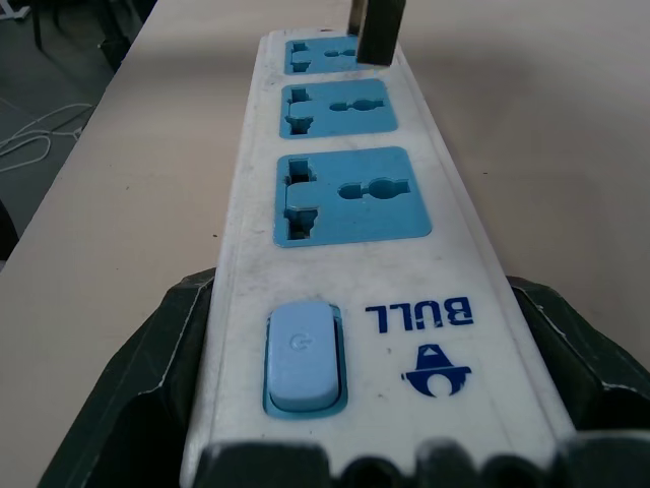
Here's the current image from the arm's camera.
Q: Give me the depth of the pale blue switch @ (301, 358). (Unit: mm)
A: 63 millimeters
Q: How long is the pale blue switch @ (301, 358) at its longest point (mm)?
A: 17 millimeters
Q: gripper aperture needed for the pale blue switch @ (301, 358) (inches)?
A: 0.4 inches
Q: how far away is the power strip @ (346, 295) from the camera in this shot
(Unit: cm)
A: 7.2 centimeters
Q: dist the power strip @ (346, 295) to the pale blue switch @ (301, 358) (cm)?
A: 1.5 centimeters
